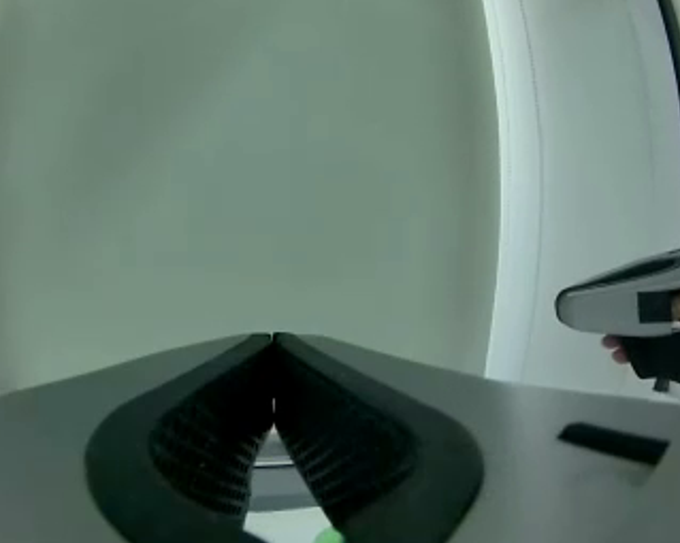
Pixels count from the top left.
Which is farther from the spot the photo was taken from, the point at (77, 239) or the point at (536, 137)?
the point at (536, 137)
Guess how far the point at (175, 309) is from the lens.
Roughly 37cm from the viewpoint.
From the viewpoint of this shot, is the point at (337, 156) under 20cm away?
No
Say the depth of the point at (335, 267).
I'd estimate 42cm.
